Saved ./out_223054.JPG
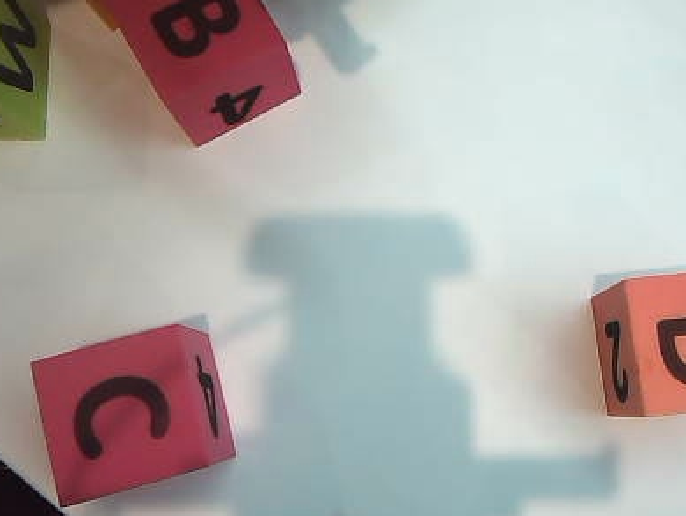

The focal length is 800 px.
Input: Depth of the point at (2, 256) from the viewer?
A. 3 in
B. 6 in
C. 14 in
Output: C
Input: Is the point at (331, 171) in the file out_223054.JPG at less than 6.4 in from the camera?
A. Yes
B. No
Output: B
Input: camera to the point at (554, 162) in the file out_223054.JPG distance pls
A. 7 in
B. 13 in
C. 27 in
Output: B
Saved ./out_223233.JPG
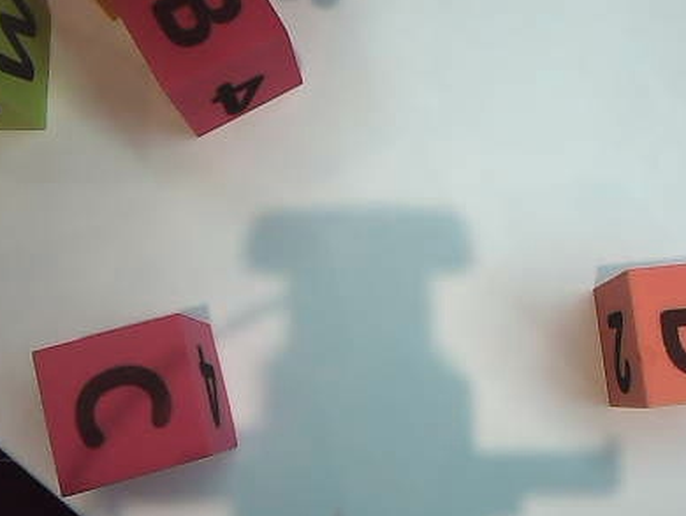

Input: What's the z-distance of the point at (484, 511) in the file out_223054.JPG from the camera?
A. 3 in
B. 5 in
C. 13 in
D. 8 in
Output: C
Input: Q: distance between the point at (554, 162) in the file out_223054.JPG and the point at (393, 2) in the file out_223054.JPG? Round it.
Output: 4 in
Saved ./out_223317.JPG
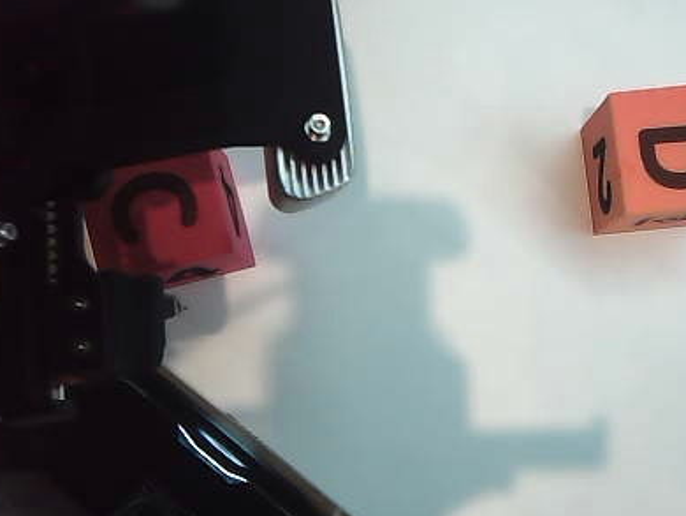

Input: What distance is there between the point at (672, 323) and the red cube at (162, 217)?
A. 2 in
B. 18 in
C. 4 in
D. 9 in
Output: D
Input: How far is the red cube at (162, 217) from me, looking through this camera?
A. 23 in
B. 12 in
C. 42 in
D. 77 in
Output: B
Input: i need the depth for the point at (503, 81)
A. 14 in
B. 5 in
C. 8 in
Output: A
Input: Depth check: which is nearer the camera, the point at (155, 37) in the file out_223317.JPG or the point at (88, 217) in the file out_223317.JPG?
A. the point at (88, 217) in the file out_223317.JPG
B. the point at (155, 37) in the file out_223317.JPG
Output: B
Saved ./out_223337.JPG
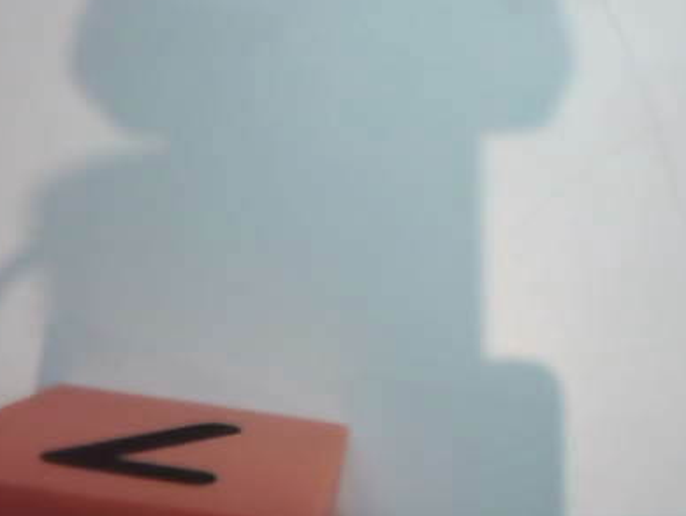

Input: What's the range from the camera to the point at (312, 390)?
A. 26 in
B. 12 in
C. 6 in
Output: C
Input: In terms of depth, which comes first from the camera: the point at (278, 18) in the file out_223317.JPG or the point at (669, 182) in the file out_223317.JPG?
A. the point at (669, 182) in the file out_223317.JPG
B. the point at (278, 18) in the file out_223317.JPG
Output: B
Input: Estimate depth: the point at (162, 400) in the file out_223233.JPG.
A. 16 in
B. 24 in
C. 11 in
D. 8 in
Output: C
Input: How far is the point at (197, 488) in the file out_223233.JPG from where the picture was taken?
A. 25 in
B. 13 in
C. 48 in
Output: B
